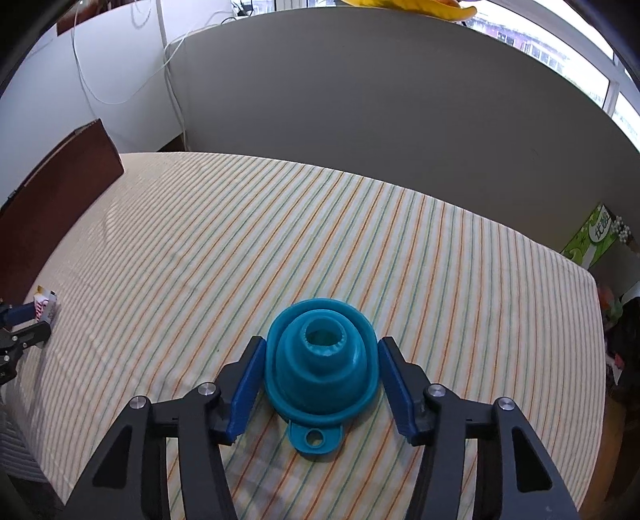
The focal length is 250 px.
**Depth estimate for point 368,364, please. [centimetres] Round it. Reply in plain English.**
Approximately 10 cm.

**What's the distance between point 311,188 and point 212,191? [centimetres] Round it. Reply in plain English.**
That's roughly 8 cm.

**For this image, determine the depth of point 212,191. [centimetres] Round it. Reply in plain English.**
It's roughly 18 cm from the lens.

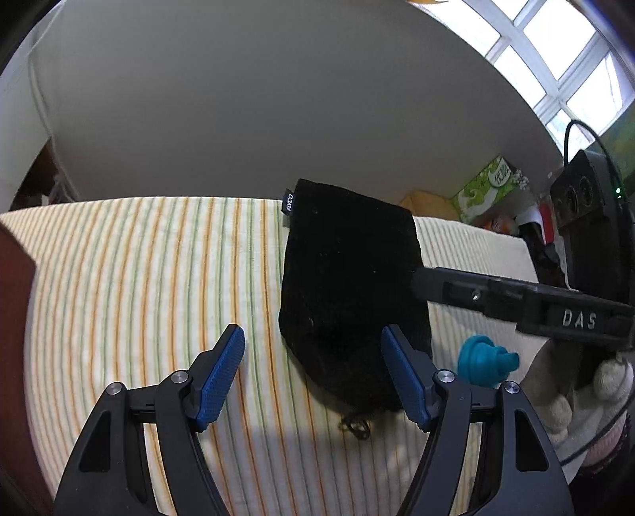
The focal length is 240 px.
**Depth estimate for point 185,187, please. [centimetres] Round it. Reply in plain English.**
Approximately 50 cm.

**What's the distance between point 462,390 and point 167,345? [centimetres] Round it. Reply in plain English.**
That's roughly 14 cm.

**For this image, determine the depth of point 167,345. [centimetres] Round it. Reply in plain English.**
It's roughly 11 cm from the lens.

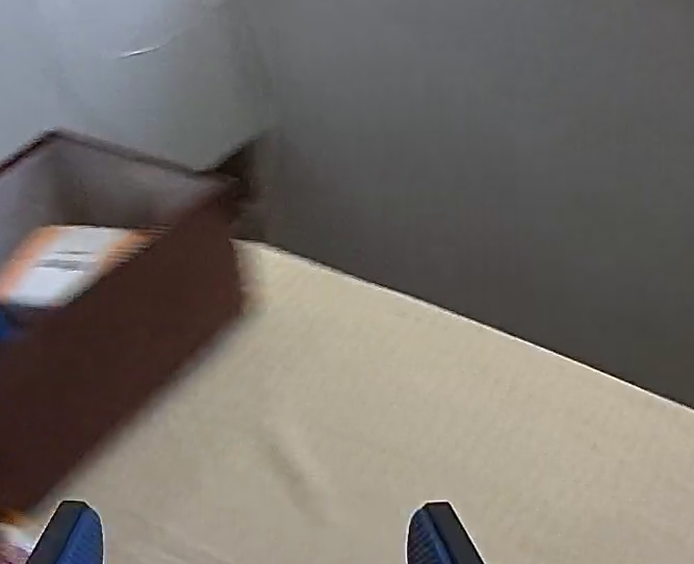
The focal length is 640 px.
**Depth estimate for point 202,252, please. [centimetres] Round it. Reply in plain English.**
Approximately 37 cm.

**What's the distance between point 202,252 and point 474,23? [centimetres] Round it. Reply in plain English.**
That's roughly 38 cm.

**For this image, determine the depth of point 537,423. [centimetres] Round it. Reply in plain English.**
It's roughly 33 cm from the lens.

